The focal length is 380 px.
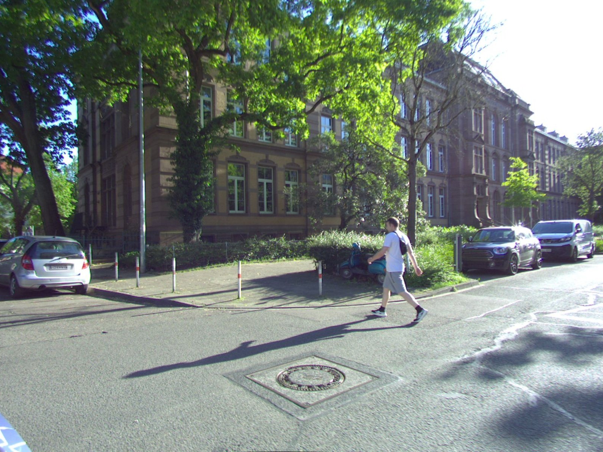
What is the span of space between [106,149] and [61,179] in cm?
3767

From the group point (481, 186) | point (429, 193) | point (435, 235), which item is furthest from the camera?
point (481, 186)

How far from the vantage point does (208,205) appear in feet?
53.6

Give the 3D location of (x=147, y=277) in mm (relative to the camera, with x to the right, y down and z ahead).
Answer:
(-4885, 1590, 11736)

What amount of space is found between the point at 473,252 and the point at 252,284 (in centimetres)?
760

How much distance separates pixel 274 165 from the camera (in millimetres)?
24483

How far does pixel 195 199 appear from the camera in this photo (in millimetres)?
16093

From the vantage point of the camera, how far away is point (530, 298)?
776cm

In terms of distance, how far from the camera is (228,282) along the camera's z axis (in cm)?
1039

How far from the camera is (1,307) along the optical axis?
304 inches

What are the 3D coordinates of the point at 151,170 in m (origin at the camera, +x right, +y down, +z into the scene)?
(-8.06, -2.90, 19.81)

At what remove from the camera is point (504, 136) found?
49.8 m

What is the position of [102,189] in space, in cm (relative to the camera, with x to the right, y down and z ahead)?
(-1522, -270, 2806)

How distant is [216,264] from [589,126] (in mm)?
34956

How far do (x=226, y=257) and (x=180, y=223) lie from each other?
21.4ft

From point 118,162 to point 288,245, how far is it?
13730mm

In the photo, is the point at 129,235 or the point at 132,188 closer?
the point at 129,235

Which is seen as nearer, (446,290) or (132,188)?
(446,290)

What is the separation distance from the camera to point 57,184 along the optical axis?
5592 centimetres

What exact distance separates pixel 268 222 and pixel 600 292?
18.0m

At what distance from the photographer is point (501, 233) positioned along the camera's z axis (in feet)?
49.6

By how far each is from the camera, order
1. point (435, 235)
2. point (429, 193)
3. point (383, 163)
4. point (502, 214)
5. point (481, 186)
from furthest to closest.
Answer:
point (502, 214), point (481, 186), point (429, 193), point (383, 163), point (435, 235)

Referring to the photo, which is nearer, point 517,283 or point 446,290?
point 446,290
